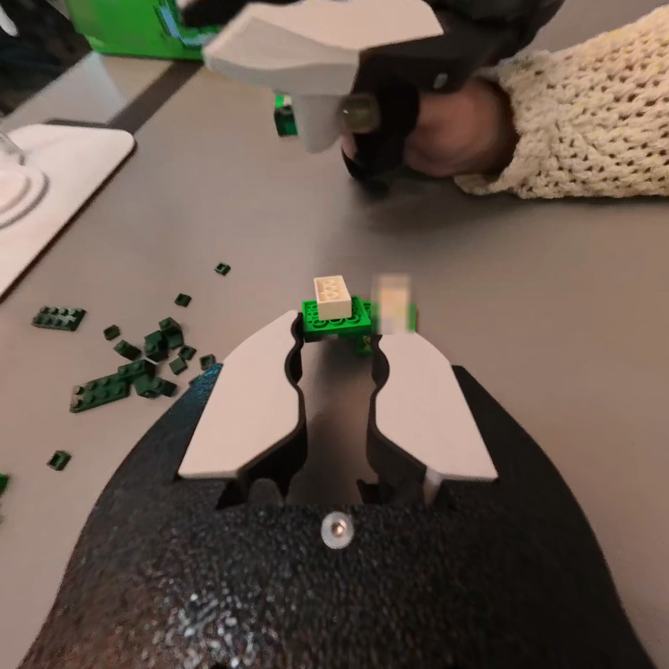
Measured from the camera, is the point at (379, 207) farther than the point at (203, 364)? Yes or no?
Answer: Yes
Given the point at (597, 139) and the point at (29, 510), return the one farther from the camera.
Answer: The point at (597, 139)
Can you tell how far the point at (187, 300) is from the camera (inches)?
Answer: Roughly 7.4 inches
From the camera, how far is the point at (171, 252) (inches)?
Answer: Roughly 8.4 inches
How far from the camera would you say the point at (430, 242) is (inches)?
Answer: Roughly 7.6 inches
